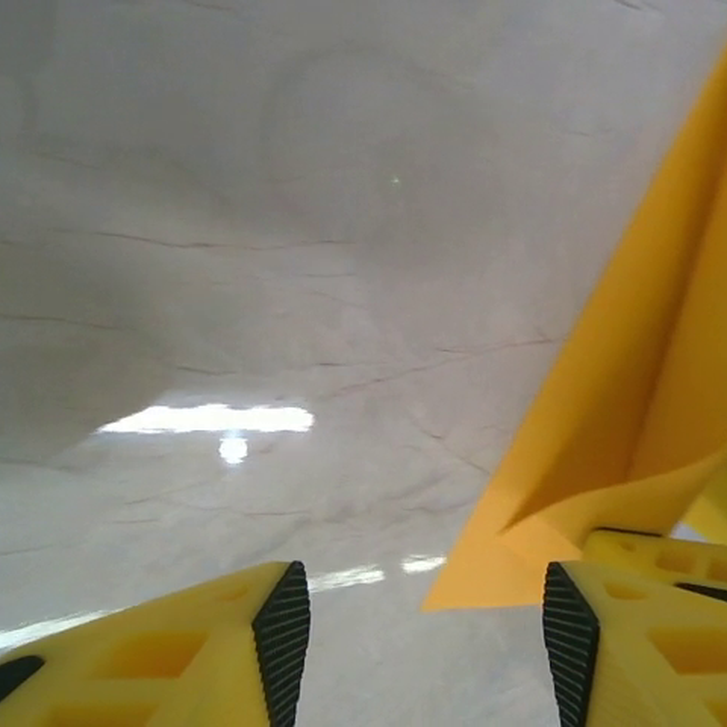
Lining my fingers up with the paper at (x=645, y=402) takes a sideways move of 0.080 meters right.
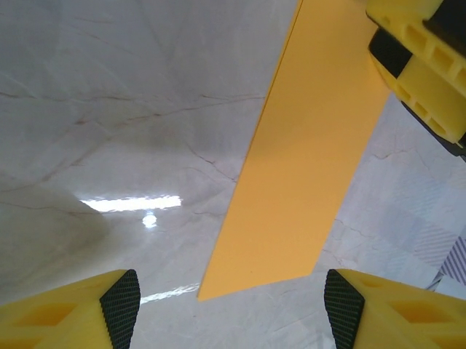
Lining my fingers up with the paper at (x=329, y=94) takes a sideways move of 0.048 meters right.
